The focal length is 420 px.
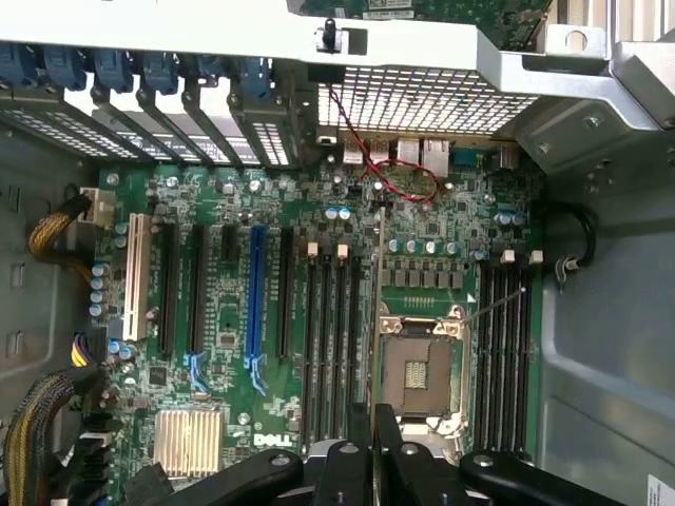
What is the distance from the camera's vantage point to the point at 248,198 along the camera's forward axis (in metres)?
0.298

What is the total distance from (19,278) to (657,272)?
33.7 cm

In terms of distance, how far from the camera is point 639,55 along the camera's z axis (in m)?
0.157

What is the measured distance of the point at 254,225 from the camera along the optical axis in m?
0.297

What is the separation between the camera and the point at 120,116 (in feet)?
0.675

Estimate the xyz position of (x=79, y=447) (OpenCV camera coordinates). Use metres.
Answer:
(-0.168, 0.124, 0.269)

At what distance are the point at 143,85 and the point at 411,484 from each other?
18.9 cm

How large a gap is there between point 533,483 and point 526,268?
236 millimetres

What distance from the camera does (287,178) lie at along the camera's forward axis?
30.0 cm

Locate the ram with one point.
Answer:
[378, 306]

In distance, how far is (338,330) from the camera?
0.296 metres

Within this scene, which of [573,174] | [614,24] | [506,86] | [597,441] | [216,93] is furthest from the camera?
[614,24]

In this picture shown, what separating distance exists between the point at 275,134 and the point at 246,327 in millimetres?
141

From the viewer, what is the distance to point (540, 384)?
29.9 centimetres

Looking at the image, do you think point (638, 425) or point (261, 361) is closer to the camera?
point (638, 425)

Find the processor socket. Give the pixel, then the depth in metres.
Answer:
[419, 369], 0.298 metres

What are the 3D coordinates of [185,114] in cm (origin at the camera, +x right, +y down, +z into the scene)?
(-7.4, -7.0, 20.1)

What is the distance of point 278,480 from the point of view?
0.278 feet

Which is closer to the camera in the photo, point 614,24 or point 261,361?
point 261,361
